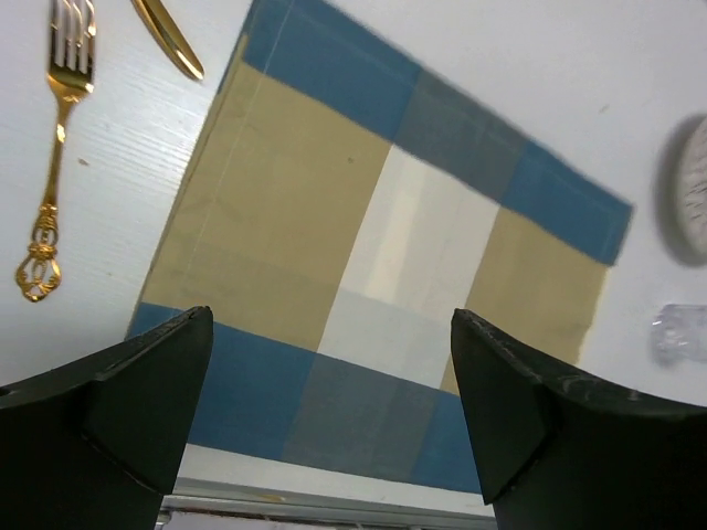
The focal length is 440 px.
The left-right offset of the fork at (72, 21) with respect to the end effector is 18 cm to the left.
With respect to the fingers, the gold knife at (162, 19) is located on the left.
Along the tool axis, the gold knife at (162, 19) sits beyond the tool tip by 25 cm.
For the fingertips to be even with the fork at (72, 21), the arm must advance 23 cm.
